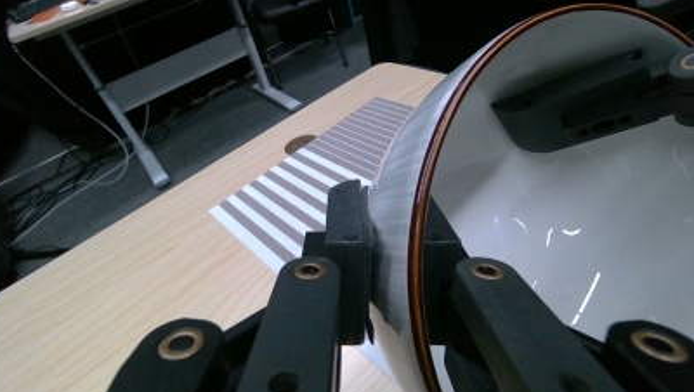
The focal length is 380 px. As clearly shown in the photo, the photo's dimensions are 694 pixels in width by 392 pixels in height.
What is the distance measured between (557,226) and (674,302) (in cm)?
4.4

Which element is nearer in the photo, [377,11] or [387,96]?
[387,96]

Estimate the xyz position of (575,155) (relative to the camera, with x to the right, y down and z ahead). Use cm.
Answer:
(8.3, -1.5, 13.6)

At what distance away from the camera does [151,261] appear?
1.355 ft

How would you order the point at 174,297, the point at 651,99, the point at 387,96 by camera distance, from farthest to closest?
the point at 387,96 → the point at 174,297 → the point at 651,99

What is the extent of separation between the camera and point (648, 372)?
0.155 ft

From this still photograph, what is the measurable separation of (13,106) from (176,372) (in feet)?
7.203

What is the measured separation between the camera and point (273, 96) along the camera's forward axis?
2.105 m

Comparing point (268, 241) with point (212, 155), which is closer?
point (268, 241)

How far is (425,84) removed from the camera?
0.579 meters

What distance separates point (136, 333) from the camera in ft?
1.128

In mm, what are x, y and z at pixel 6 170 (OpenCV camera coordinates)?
(-1677, -124, 1820)

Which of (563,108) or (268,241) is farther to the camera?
(268,241)

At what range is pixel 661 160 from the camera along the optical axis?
13.1cm

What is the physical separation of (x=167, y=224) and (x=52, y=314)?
0.466ft

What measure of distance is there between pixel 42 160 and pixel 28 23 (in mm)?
937

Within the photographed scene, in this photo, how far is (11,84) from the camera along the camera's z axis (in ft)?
5.229

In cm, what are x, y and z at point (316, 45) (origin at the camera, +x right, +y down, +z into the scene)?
(-21.6, -106.4, 265.5)

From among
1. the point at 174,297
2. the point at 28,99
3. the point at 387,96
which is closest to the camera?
the point at 174,297

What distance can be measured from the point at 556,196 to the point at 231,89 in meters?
2.473

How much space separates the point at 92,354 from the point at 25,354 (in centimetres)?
7.7

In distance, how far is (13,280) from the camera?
1420mm

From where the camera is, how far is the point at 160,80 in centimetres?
184.2
